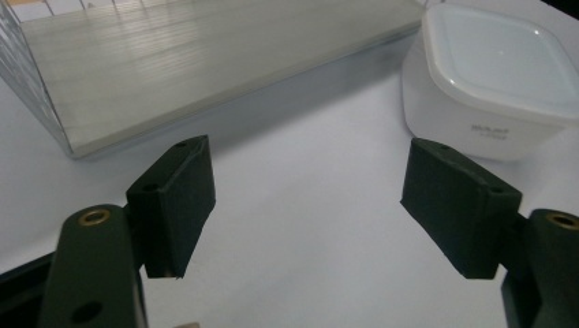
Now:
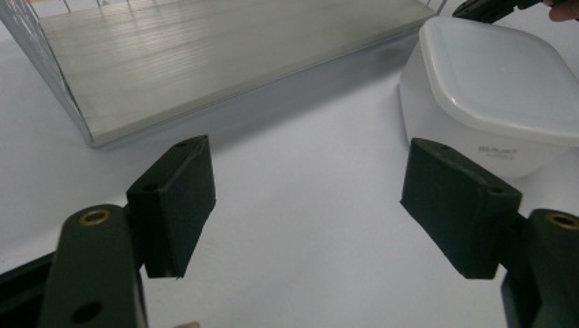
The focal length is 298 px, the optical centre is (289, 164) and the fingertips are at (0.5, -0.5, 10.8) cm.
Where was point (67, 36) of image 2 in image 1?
[49, 40]
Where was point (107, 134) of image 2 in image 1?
[88, 145]
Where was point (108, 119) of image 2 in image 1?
[90, 129]
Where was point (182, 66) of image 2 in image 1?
[172, 70]
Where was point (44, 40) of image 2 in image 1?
[25, 45]
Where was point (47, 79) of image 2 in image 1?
[15, 89]
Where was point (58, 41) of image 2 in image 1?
[38, 46]
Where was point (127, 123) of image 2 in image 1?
[110, 133]
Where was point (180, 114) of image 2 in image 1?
[169, 121]
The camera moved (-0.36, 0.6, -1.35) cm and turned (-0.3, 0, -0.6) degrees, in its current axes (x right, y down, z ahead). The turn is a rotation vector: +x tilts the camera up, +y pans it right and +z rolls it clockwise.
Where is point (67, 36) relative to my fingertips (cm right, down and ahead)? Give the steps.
In image 1: (49, 40)
Lens distortion: small
Corrected for the turn = (49, 40) rotated by (0.3, 0, 0.6) degrees = (50, 36)
Parallax in x = 50 - 67 = -17 px
Pixels from centre = 50 - 289 = -239 px
Depth = (focal length * move right - pixels from centre * move ahead) / parallax = (298 * (-0.36) - (-239) * (-1.35)) / (-17) = (-107.28 - 322.65) / (-17) = -429.93 / (-17) = 25.3 cm
Right of the camera ~ -19.1 cm
Down from the camera ~ -11.0 cm
Offset = (right, down, depth) - fingertips = (-19.1, -11.0, 25.3) - (0.5, -0.5, 10.8) = (-19.6, -10.5, 14.5) cm
Between the fingers? no
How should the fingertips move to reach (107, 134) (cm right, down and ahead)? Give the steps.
In image 1: (88, 145)
Lens distortion: small
Corrected for the turn = (88, 145) rotated by (0.3, 0, 0.6) degrees = (88, 141)
Parallax in x = 88 - 107 = -19 px
Pixels from centre = 88 - 289 = -201 px
Depth = (focal length * move right - pixels from centre * move ahead) / parallax = (298 * (-0.36) - (-201) * (-1.35)) / (-19) = (-107.28 - 271.35) / (-19) = -378.63 / (-19) = 19.9 cm
Right of the camera = (x - centre x) * depth / focal length = (107 - 289) * 19.9 / 298 = -12.2 cm
Down from the camera = (y - centre y) * depth / focal length = (134 - 164) * 19.9 / 298 = -2.0 cm
Offset = (right, down, depth) - fingertips = (-12.2, -2.0, 19.9) - (0.5, -0.5, 10.8) = (-12.7, -1.5, 9.1) cm
Between the fingers? no
